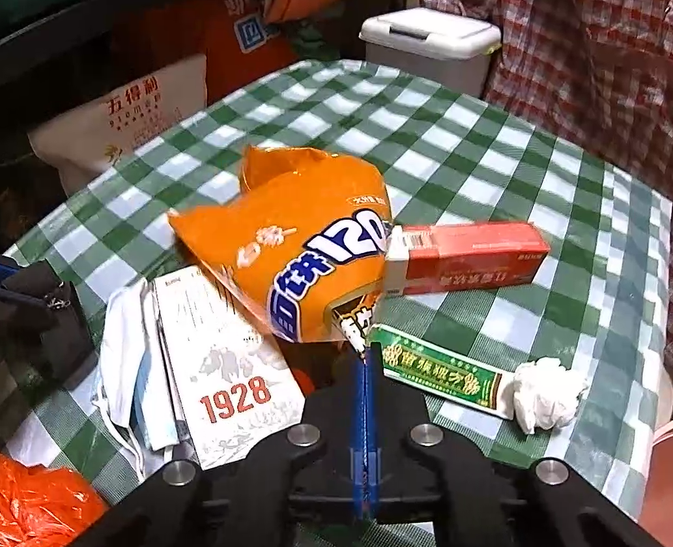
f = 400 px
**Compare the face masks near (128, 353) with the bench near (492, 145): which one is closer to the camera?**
face masks

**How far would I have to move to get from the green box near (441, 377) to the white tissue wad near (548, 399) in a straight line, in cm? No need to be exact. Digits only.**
6

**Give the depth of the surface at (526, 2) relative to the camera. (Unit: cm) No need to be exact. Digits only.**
53

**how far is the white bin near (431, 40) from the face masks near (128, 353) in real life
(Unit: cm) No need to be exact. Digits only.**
57

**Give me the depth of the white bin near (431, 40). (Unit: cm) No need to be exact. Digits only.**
51

